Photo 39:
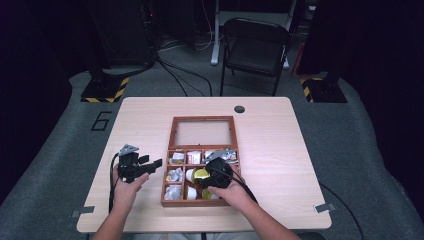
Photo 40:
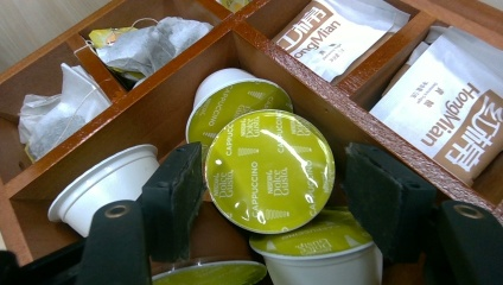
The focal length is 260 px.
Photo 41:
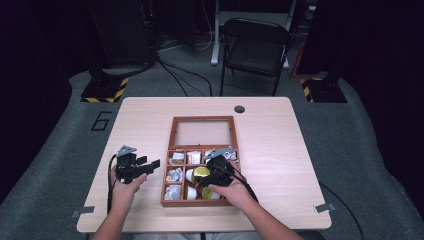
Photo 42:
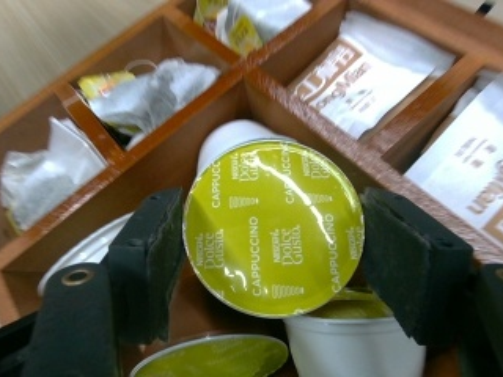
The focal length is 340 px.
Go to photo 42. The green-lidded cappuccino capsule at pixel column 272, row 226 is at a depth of 3.5 inches.
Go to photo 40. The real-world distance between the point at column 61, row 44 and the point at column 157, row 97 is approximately 2.5 inches.
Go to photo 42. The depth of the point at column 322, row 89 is 6.0 inches.
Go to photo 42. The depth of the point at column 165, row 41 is 6.9 inches.
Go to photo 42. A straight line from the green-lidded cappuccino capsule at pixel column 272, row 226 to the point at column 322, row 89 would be 3.5 inches long.
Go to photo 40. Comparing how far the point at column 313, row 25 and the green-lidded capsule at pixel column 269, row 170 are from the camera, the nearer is the green-lidded capsule at pixel column 269, row 170.
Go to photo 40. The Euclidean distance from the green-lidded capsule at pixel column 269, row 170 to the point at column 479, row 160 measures 3.1 inches.
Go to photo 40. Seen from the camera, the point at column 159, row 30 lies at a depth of 5.2 inches.
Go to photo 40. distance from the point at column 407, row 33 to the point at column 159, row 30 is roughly 4.6 inches
